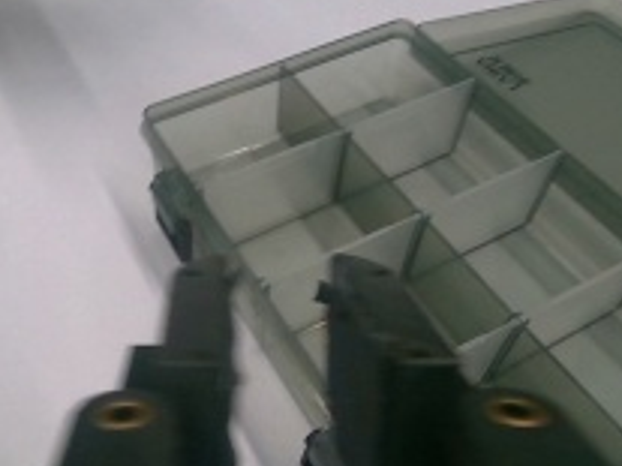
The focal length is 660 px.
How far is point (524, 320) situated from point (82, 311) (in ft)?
0.51

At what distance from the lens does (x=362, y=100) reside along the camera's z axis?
0.32 meters

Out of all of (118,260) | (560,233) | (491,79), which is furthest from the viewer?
(491,79)

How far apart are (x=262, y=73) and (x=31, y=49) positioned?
150 mm

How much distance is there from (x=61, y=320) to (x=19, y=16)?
0.691ft

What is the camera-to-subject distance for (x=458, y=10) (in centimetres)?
38.7

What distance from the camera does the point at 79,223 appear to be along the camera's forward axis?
27.1 cm

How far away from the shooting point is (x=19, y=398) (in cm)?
21.9

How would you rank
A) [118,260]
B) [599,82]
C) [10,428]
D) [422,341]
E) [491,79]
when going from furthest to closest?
[599,82] → [491,79] → [118,260] → [10,428] → [422,341]

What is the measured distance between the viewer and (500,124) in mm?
278

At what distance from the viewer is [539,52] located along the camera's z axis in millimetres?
361

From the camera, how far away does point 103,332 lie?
23.9 centimetres

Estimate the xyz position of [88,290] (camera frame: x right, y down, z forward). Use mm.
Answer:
(-88, 23, 250)

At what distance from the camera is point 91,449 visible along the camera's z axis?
0.200 feet

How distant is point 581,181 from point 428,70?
87 millimetres

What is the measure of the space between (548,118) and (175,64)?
0.19 m

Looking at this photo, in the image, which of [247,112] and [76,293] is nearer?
[76,293]

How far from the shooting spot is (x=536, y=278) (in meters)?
0.27

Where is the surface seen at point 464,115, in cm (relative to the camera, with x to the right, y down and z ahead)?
(6.3, -4.9, 29.1)

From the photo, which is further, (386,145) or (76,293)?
(386,145)

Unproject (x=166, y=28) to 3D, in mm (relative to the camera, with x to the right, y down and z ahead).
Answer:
(-81, -114, 363)

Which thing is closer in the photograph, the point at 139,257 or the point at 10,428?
the point at 10,428
